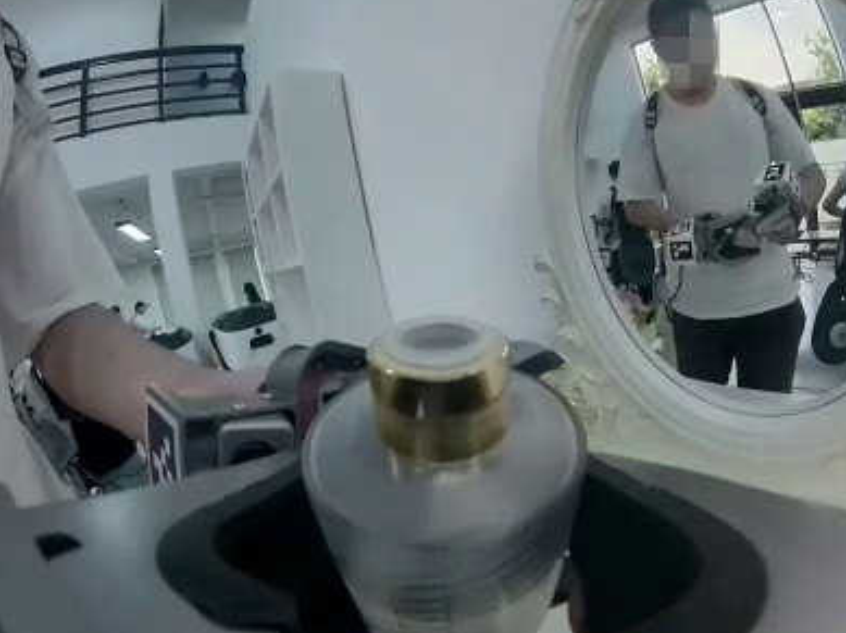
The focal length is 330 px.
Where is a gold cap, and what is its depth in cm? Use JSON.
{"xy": [440, 390], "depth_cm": 5.7}
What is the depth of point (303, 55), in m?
1.195
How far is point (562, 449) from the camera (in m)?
0.069
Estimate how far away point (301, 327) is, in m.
1.502
